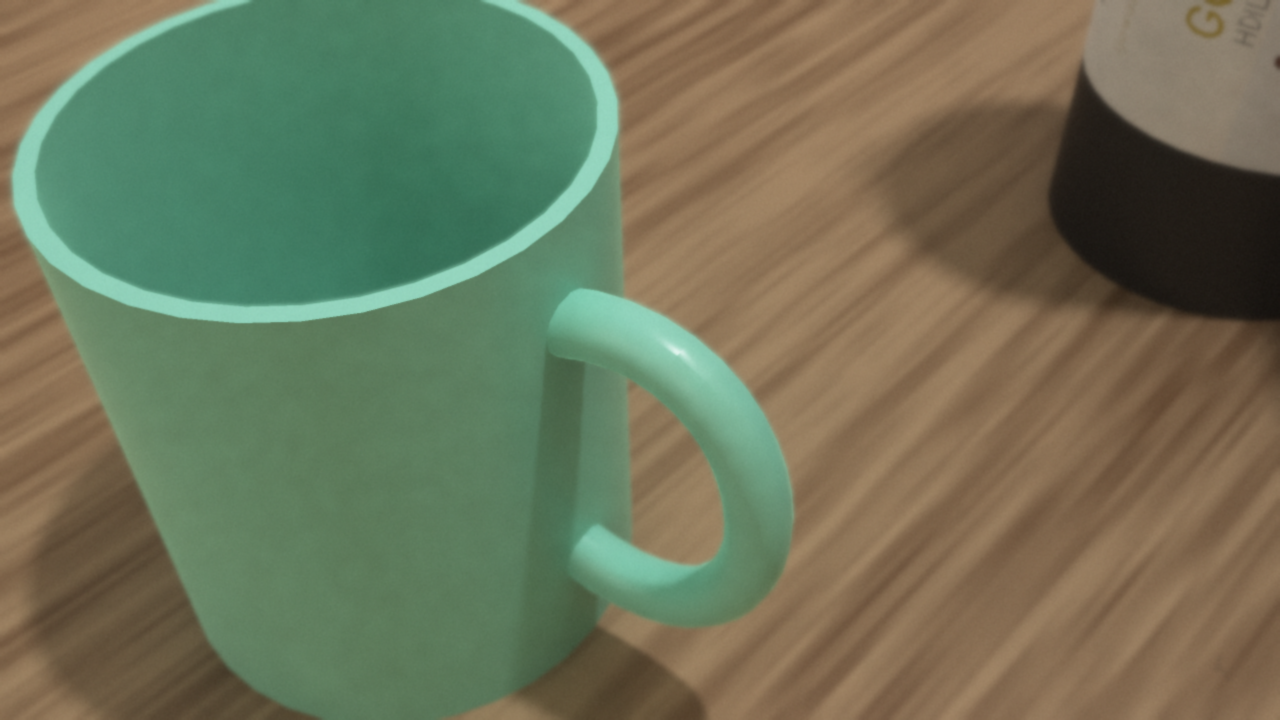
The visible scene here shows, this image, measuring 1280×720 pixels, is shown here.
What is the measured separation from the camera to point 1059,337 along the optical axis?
0.286 metres

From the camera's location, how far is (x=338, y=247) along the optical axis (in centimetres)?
24.9

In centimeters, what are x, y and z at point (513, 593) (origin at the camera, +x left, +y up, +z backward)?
(2.0, -3.7, -20.6)

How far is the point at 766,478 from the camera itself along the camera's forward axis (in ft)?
0.566

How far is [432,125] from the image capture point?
23.1 cm

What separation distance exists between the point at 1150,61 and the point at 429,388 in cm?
17.6

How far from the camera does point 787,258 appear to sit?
1.007ft

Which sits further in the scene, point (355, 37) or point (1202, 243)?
point (1202, 243)

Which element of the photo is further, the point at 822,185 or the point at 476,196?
the point at 822,185

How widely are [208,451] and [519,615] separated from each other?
61 mm

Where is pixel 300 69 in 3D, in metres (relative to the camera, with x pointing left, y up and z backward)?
(0.058, 0.050, -0.221)

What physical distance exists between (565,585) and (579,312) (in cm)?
6.2

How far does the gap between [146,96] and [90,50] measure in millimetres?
199

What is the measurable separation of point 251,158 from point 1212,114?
0.187 m

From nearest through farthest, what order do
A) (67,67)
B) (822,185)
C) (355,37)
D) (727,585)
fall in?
(727,585)
(355,37)
(822,185)
(67,67)

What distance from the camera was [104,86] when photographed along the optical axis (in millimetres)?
197

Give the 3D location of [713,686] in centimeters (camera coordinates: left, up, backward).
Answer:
(-1.3, -5.7, -22.5)

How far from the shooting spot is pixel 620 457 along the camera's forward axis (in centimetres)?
22.0

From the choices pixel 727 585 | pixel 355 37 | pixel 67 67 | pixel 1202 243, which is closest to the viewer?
pixel 727 585

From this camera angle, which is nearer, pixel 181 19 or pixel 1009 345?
pixel 181 19

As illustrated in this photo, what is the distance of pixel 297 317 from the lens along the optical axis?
6.10 inches

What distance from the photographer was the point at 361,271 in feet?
0.835

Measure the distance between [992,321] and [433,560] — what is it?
15.3 cm
